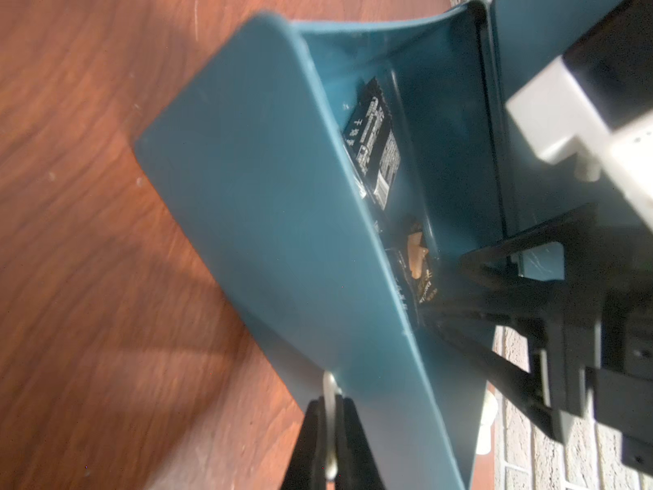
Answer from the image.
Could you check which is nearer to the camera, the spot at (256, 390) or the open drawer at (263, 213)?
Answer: open drawer at (263, 213)
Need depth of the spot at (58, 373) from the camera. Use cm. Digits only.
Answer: 6.8
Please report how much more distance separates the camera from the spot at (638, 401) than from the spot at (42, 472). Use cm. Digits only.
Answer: 5.1
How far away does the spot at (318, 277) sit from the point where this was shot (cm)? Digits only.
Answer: 7.3
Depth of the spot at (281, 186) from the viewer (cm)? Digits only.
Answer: 6.2
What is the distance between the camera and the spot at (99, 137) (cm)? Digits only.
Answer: 7.7
